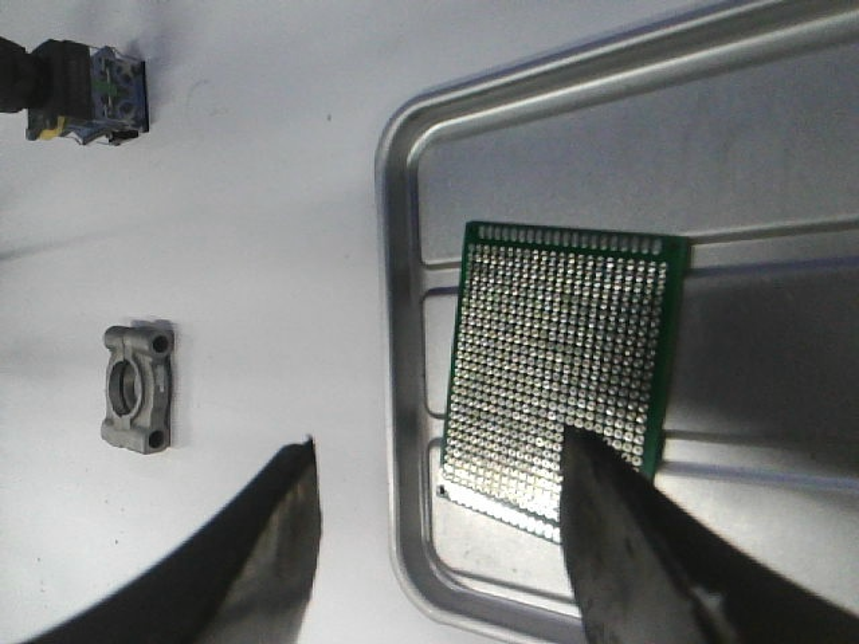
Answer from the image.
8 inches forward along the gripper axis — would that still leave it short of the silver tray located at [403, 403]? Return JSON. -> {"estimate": false}
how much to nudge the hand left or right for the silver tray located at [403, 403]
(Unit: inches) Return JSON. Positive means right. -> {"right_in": -0.4}
